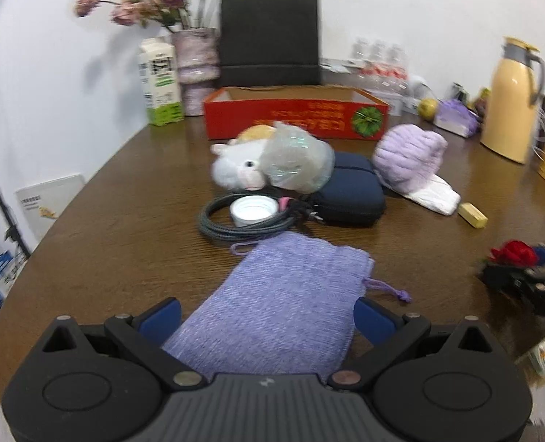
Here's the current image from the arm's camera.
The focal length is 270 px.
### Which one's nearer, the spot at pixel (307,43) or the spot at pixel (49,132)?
spot at pixel (307,43)

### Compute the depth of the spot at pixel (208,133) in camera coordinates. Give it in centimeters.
45.3

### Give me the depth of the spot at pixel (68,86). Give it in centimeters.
61.9

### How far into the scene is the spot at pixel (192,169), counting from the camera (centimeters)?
36.2

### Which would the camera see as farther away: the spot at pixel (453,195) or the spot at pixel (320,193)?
spot at pixel (453,195)

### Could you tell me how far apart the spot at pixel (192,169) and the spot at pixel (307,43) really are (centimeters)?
47.5

